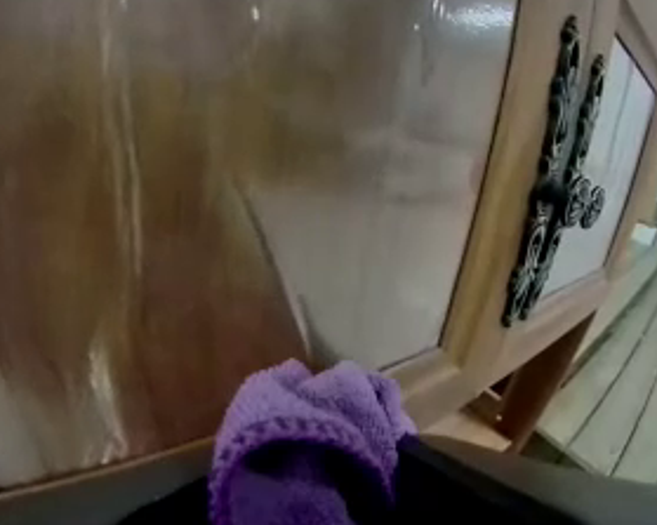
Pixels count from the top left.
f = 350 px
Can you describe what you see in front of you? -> I'm close to a wooden cabinet with glossy, reflective door panels and a pair of dark, ornate handles. A purple cloth is bunched up at the bottom of my view, against the cabinet. Pale floorboards show off to the right.
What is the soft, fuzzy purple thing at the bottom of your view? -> It's a bunched-up cloth.
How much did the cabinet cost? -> I can't tell what the cabinet cost from this photo.
I want to know how far the ornate metal handles at (552, 173) is from the camera. (Unit: metres) -> roughly 0.133m
